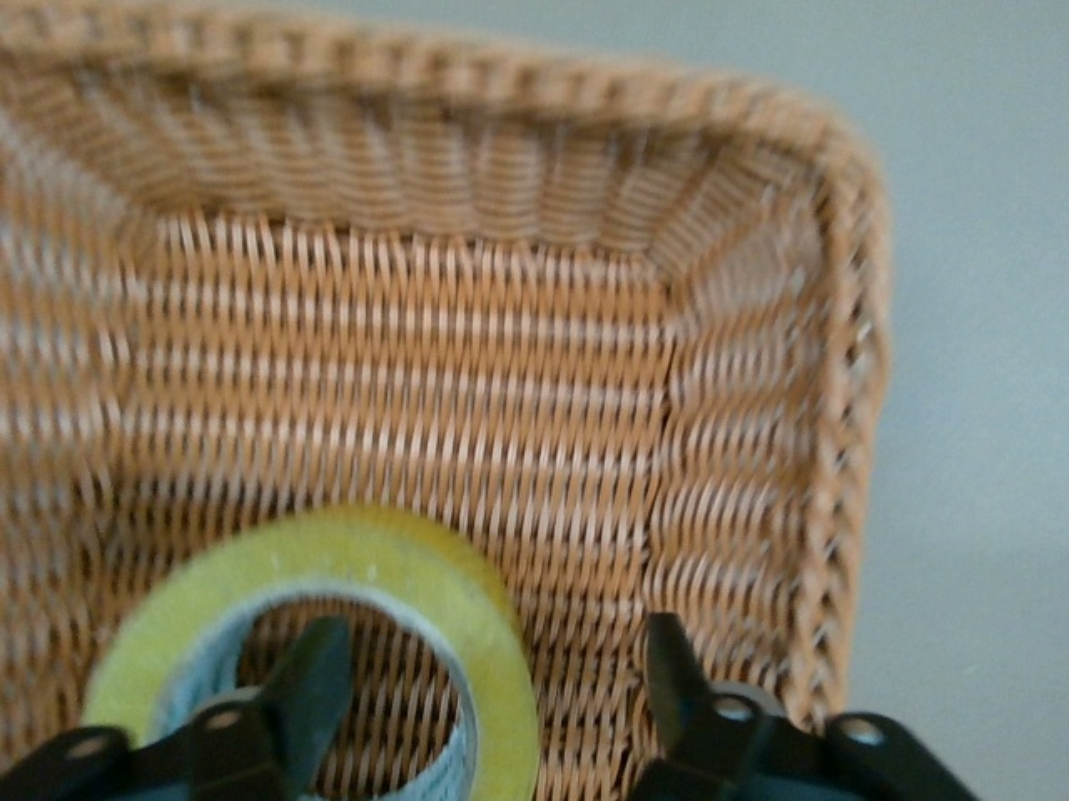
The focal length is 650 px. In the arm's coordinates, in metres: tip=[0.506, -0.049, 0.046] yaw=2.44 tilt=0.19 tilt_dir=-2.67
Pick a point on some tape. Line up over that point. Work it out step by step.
Tape: pixel (488, 614)
Where the gripper would land: (496, 638)
Gap right in the image: about -0.002 m
Gap up in the image: about 0.007 m
Image right, in the arm's axes = (cos(yaw), sin(yaw)) = (cos(2.44), sin(2.44)) = (-0.764, 0.645)
Image up, in the arm's axes = (-sin(yaw), cos(yaw)) = (-0.645, -0.764)
Move = gap right * image right + gap up * image up = -0.002 * (-0.764, 0.645) + 0.007 * (-0.645, -0.764) = (-0.003, -0.007) m
New position = tip + move = (0.506, -0.049) + (-0.003, -0.007) = (0.503, -0.056) m
Distance to move = sqrt((-0.003)^2 + (-0.007)^2) = 0.008 m
Lined up to begin with (within 0.02 m)? 0.008 < 0.02, so yes
